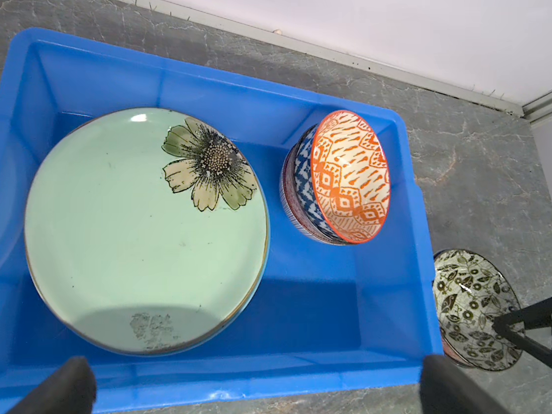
If something struck the pale green flower plate at 149,218 on its left as seen in the photo, would the pale green flower plate at 149,218 move toward the middle or the edge of the frame? Answer: the middle
If only the left half of the picture were kept, would the leaf-patterned bowl at 476,297 be cropped out? Answer: yes
